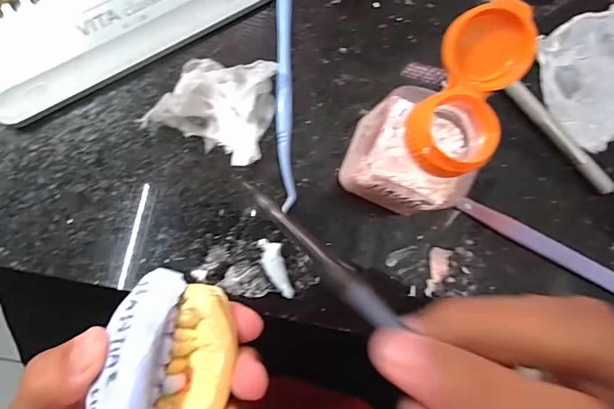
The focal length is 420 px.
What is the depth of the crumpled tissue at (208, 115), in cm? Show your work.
Edges: (140, 118), (273, 118)
Real span ≈ 6.2 cm
Span in the image = 273 - 140 = 133 px
Distance = focal length · real span / span in the image = 420 · 6.2 / 133 = 19.6 cm
